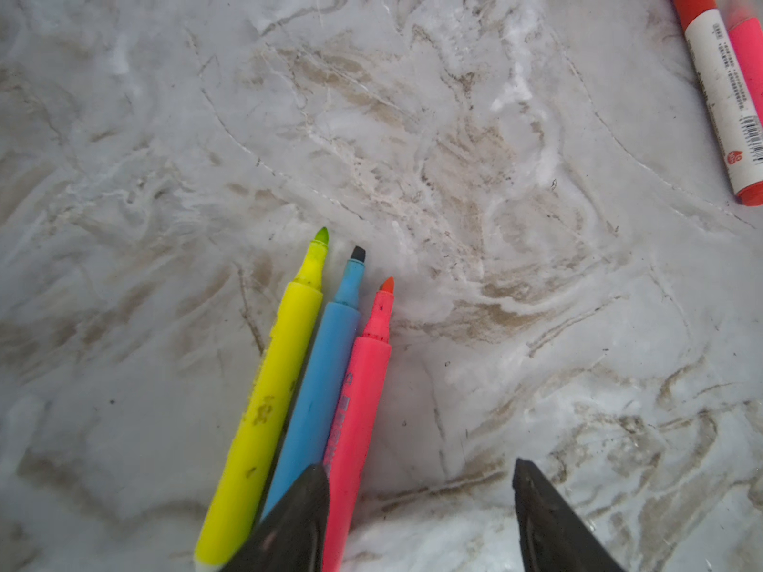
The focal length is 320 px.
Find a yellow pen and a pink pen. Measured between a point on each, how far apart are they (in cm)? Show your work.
Yellow pen: at (237, 497), depth ≈ 11.0 cm
Pink pen: at (364, 378), depth ≈ 12.4 cm
Offset in the image plane ≈ 5.4 cm
Depth offset = 12.4 - 11.0 = 1.4 cm
Distance = √(offset in the image plane² + depth offset²) = √(5.4² + 1.4²) = 5.6 cm
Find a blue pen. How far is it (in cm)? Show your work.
Position in the image: (320, 388)
Edge pixels: (302, 380), (340, 391)
Size in the image = √((340 - 302)² + (391 - 380)²) = 40 px
Physical size ≈ 1.4 cm
Distance from the camera = focal length × physical size / size in the image = 320 × 1.4 / 40 = 11.2 cm
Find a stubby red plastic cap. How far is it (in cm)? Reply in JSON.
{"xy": [755, 195], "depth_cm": 16.3}
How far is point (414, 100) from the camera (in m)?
0.168
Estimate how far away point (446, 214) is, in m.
0.155
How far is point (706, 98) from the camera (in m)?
0.186
